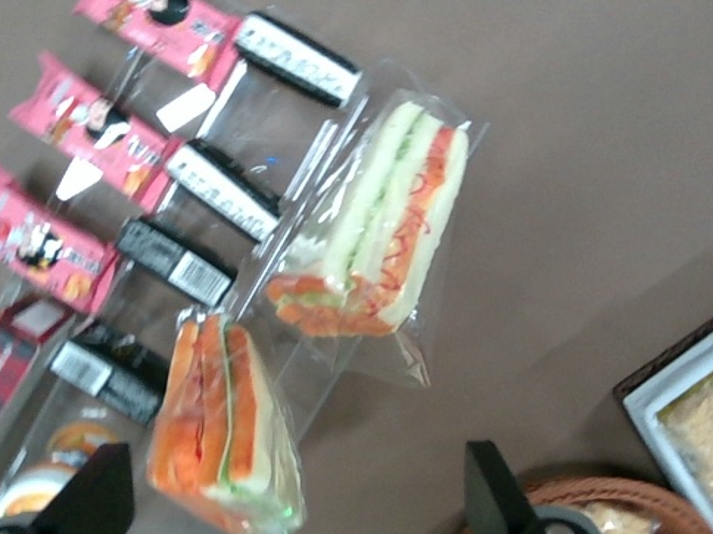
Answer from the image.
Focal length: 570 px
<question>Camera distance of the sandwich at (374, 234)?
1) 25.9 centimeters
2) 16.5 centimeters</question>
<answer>1)</answer>
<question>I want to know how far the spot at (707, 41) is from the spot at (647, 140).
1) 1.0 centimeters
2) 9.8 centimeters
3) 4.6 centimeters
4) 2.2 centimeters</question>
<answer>2)</answer>
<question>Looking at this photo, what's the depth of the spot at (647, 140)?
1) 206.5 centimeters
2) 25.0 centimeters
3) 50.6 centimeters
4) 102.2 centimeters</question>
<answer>3)</answer>
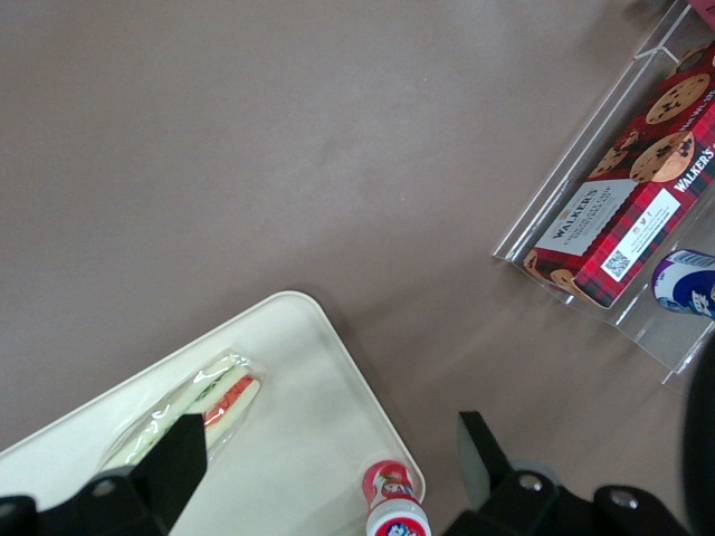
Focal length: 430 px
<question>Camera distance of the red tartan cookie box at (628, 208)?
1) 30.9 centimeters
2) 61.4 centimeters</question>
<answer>1)</answer>
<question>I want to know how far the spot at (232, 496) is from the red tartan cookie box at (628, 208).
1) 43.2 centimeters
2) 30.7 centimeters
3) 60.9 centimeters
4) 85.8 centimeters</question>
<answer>1)</answer>
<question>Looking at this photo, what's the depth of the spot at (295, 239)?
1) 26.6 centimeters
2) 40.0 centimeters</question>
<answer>2)</answer>
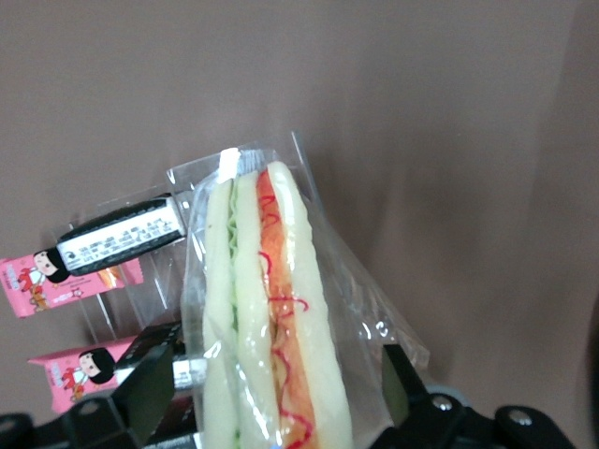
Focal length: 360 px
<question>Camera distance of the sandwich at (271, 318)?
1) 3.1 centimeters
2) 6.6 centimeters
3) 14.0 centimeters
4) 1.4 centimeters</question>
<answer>3)</answer>
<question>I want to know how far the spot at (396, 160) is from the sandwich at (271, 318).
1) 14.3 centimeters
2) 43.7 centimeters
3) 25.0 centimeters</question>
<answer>3)</answer>
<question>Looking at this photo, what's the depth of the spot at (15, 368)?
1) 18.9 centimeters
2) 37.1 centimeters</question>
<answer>2)</answer>
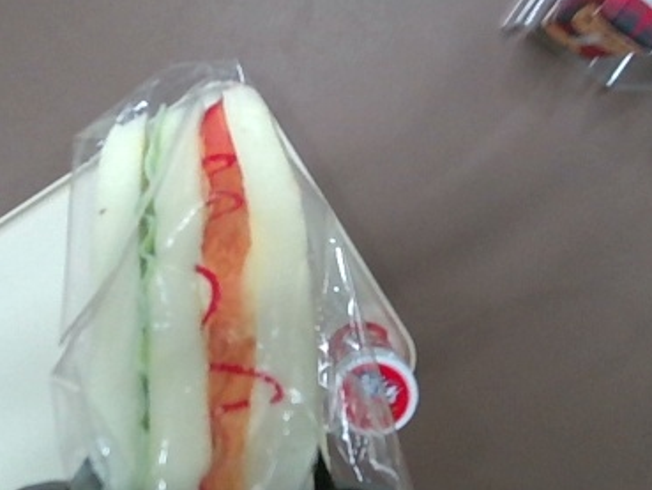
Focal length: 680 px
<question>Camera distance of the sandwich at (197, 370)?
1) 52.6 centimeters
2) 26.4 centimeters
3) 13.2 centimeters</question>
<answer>3)</answer>
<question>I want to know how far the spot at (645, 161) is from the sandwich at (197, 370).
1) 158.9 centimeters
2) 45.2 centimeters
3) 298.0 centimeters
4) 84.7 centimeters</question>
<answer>2)</answer>
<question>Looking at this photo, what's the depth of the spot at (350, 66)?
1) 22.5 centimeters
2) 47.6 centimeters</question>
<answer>2)</answer>
